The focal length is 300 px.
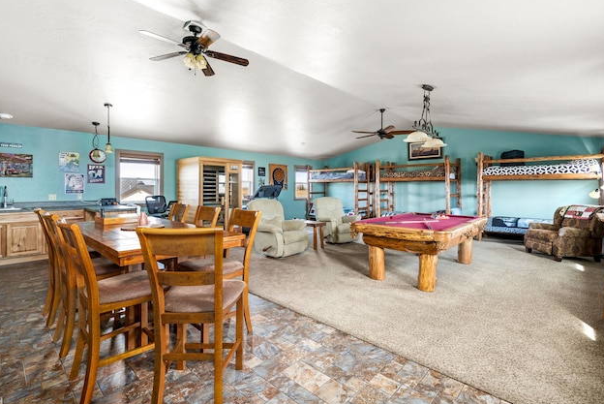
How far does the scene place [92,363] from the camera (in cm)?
170

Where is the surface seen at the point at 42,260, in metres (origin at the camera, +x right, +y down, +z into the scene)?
(-4.20, 0.94, 4.95)

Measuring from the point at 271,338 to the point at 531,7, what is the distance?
3.06 meters

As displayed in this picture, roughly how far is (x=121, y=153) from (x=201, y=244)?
580cm

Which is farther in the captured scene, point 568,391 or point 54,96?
point 54,96

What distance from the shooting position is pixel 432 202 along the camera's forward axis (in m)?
8.64

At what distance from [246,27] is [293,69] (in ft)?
3.70

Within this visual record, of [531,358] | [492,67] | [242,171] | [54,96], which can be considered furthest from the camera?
[242,171]

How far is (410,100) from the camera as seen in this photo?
5.23 metres

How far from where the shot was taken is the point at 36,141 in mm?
5302

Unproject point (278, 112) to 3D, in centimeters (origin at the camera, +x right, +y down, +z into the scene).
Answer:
(-46, -171, 587)

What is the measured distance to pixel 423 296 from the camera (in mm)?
3310

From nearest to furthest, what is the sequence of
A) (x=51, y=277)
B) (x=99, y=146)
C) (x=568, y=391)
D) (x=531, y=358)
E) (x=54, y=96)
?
(x=568, y=391), (x=531, y=358), (x=51, y=277), (x=54, y=96), (x=99, y=146)

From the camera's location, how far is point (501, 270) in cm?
433

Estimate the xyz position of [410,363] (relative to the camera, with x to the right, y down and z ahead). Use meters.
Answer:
(0.75, 1.11, 2.07)

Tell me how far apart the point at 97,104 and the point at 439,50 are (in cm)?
478

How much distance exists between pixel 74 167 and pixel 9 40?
10.2ft

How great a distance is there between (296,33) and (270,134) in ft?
14.4

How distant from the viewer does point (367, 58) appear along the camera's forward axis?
3358 mm

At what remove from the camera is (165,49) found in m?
3.43

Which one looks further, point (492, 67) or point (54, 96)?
point (54, 96)

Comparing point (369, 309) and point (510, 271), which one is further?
point (510, 271)

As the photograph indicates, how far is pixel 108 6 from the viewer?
264 centimetres
